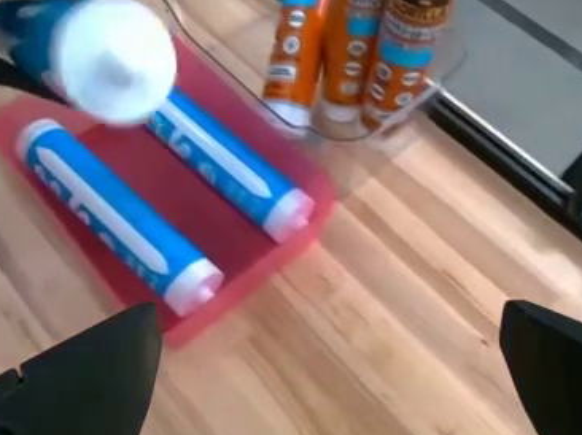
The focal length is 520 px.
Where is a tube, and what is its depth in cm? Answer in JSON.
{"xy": [294, 59], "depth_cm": 46.6}
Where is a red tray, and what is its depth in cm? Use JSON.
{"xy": [213, 230], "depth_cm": 46.8}
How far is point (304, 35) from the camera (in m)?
0.47
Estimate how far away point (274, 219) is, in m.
0.42
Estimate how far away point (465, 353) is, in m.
0.43
